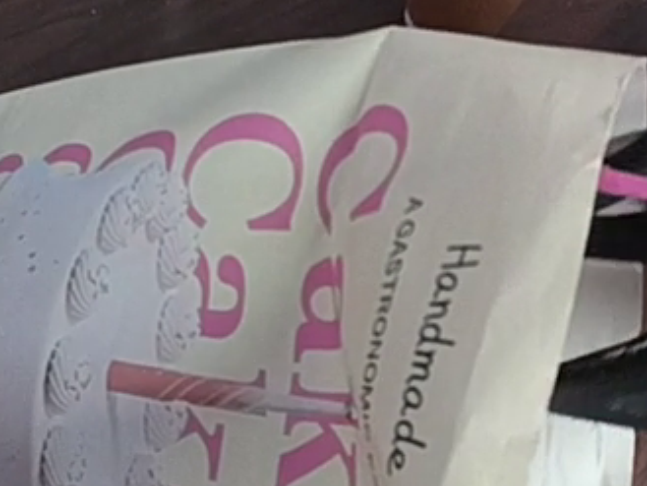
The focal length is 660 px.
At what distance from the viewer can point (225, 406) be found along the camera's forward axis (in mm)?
148

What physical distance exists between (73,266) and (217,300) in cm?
4.2

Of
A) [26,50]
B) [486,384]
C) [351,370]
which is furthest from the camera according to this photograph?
[26,50]

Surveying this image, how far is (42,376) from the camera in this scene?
157 millimetres

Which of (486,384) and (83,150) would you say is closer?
(486,384)

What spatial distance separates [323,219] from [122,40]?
300 millimetres

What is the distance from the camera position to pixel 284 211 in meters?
0.156

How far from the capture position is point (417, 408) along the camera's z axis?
101 mm

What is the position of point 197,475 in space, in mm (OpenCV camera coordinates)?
(-30, 54, 147)

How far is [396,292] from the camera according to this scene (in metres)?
0.117

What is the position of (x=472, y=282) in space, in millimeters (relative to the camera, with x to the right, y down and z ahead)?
(25, 7, 107)

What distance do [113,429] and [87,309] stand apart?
31 mm

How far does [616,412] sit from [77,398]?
0.130m

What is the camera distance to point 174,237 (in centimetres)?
16.5

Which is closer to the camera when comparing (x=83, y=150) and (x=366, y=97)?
(x=366, y=97)

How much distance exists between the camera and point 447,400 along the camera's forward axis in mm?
99

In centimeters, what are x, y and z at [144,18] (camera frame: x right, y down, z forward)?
(-11.8, -14.3, 40.2)

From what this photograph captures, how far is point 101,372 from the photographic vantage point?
156mm

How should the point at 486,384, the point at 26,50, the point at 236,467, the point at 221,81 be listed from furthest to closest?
the point at 26,50
the point at 221,81
the point at 236,467
the point at 486,384

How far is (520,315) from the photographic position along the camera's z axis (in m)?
0.101

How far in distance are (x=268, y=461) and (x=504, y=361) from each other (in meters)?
0.064

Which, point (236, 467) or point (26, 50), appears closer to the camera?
point (236, 467)
